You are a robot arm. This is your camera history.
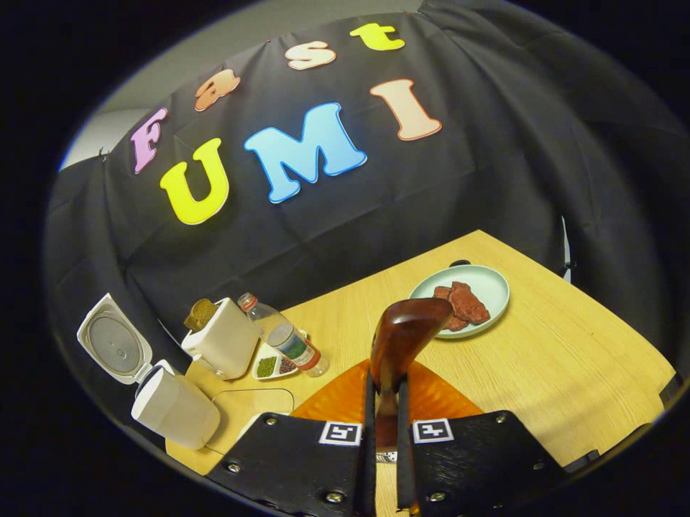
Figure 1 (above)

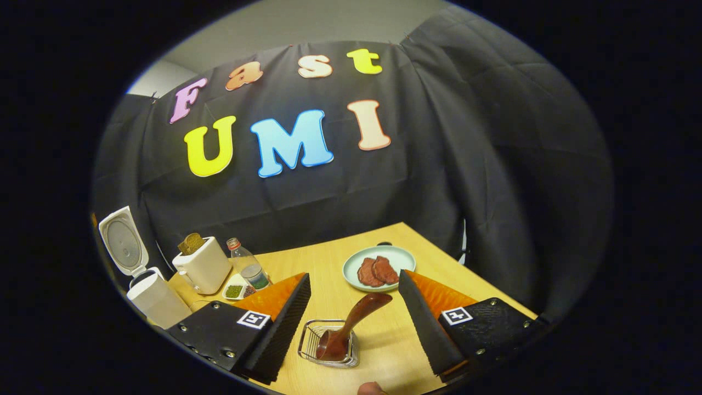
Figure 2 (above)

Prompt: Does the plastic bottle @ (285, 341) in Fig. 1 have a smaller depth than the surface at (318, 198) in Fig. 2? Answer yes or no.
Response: Yes

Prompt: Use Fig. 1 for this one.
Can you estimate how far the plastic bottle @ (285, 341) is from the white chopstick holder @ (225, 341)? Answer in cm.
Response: Roughly 26.7 centimetres

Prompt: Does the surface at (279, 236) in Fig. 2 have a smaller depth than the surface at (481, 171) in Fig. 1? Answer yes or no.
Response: No

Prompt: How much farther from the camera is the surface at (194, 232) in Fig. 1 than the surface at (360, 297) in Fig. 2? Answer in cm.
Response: 40.2 centimetres

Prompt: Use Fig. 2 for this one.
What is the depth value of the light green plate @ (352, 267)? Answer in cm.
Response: Roughly 49.7 centimetres

